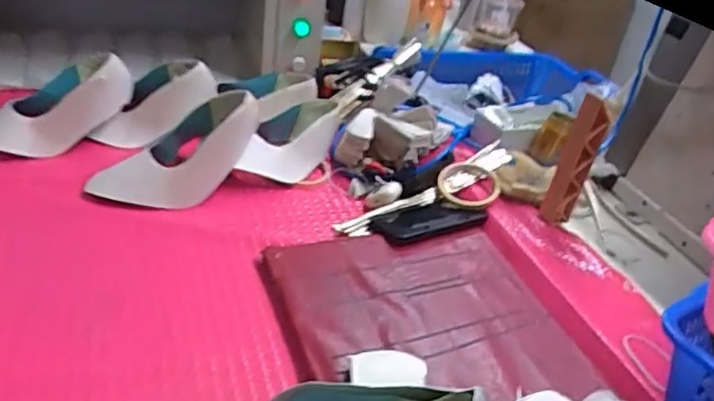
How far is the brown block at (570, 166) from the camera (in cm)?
85.0
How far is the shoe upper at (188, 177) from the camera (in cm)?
86.5
